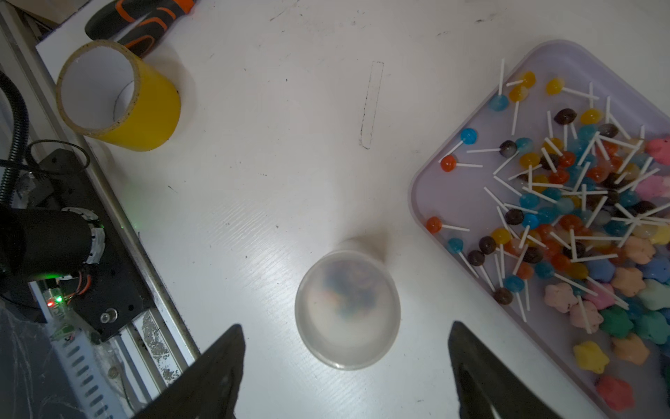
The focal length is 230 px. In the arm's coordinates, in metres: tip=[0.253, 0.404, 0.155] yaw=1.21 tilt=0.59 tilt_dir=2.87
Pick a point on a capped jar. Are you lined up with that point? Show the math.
Capped jar: pixel (348, 327)
Spot straight below the gripper: (345, 318)
Offset right in the picture ~ 0.002 m
Offset up in the picture ~ -0.005 m
Picture right, in the arm's axes = (cos(yaw), sin(yaw)) = (cos(1.21), sin(1.21)) = (0.353, 0.936)
Picture up, in the arm's axes = (-sin(yaw), cos(yaw)) = (-0.936, 0.353)
Move = offset right * picture right + offset up * picture up = 0.002 * (0.353, 0.936) + (-0.005) * (-0.936, 0.353) = (0.005, 0.000) m
Goal = tip + move = (0.253, 0.404) + (0.005, 0.000) = (0.258, 0.404) m
Length of the move = sqrt(0.005**2 + 0.000**2) = 0.005 m
Lined up (within 0.02 m)? 0.005 < 0.02, so yes
